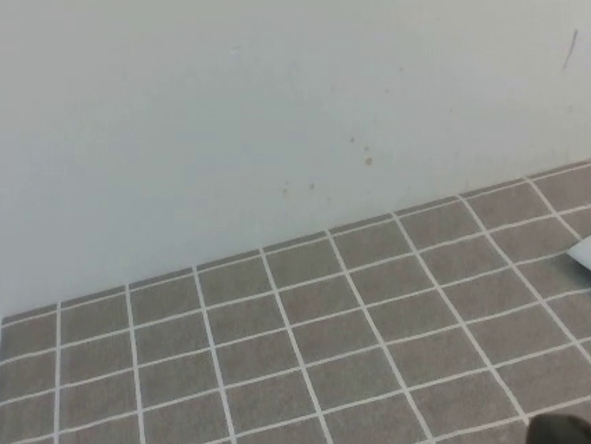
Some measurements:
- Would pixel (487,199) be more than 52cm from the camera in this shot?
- Yes.
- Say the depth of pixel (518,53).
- Approximately 60.0cm.
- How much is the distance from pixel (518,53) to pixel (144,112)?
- Approximately 26.2cm.
